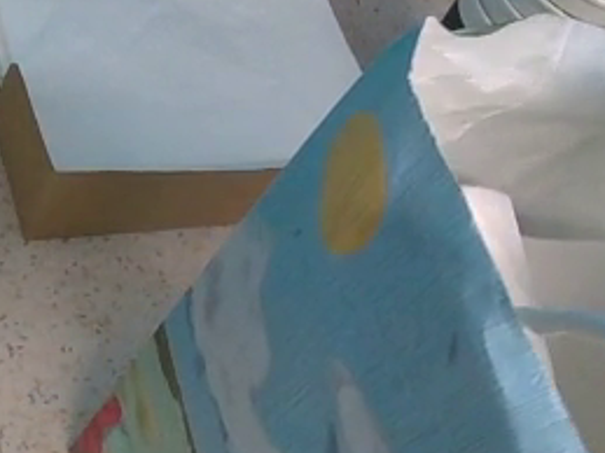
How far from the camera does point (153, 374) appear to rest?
0.928 feet

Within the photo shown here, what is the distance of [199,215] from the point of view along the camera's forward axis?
0.46m

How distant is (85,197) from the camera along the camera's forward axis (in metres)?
0.41

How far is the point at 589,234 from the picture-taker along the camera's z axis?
0.26m

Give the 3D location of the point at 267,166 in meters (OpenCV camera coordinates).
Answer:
(-0.016, -0.028, 0.442)

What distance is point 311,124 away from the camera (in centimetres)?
48.1

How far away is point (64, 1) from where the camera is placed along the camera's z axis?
1.482ft

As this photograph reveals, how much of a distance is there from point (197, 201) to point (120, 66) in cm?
7.3

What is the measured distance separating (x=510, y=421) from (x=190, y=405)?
12.2 centimetres

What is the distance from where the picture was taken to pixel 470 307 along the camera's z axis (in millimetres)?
169

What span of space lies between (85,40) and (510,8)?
21.4 centimetres

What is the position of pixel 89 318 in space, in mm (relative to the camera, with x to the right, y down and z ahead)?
(-98, 43, 419)

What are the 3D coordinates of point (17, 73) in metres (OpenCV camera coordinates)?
(-0.124, -0.066, 0.409)

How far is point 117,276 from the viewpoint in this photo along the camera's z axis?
0.44 meters

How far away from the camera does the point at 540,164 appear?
25.3 centimetres

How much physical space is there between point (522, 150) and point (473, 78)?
38 millimetres
